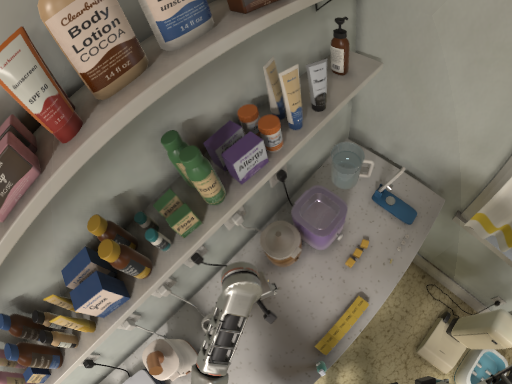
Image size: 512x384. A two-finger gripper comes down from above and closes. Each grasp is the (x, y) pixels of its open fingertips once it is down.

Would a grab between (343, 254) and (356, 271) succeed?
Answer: Yes

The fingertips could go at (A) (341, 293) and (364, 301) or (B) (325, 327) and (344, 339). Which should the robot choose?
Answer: B

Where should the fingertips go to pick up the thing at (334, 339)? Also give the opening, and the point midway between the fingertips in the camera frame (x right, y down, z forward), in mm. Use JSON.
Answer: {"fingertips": [[334, 319], [350, 331]], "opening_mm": 72, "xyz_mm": [290, 446, 762]}

